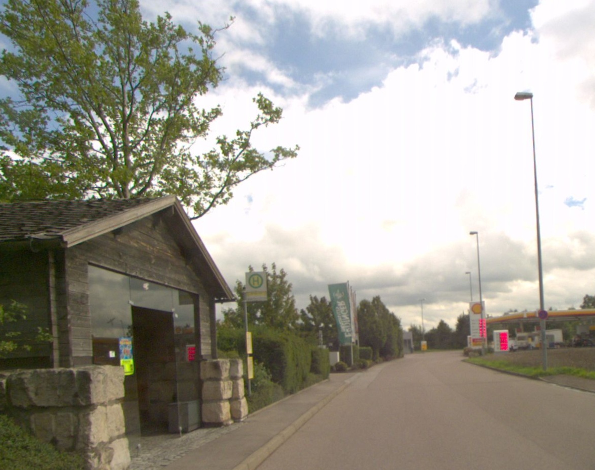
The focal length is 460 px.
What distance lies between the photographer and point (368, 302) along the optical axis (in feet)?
143

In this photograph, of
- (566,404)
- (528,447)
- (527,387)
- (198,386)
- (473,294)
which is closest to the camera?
(528,447)

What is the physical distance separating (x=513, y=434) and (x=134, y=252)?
22.8 feet

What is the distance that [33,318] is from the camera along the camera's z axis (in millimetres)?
5424

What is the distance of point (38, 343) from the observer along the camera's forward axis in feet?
17.4

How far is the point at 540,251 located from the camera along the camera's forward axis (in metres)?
18.5

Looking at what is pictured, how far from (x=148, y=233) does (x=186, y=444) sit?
3.55 metres

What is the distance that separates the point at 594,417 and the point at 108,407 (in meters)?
9.28

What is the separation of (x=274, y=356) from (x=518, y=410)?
262 inches

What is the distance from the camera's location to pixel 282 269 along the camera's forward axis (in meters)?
32.9

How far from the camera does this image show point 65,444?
15.5 feet

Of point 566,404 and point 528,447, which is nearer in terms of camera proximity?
point 528,447

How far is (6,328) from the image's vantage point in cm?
545

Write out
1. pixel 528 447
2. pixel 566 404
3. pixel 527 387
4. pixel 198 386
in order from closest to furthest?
pixel 528 447 → pixel 198 386 → pixel 566 404 → pixel 527 387

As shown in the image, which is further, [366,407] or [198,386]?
[366,407]

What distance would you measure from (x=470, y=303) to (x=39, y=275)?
2299 inches

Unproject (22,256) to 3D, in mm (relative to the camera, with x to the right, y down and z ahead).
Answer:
(-2538, 282, 5095)

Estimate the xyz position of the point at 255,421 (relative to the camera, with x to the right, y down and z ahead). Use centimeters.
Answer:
(-92, 405, 989)

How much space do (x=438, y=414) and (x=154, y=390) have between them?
249 inches

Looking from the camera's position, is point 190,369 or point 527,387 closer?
point 190,369

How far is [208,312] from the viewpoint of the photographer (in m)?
9.66

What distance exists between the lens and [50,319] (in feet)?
17.6

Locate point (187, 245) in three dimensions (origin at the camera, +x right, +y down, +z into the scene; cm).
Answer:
(-176, 23, 858)
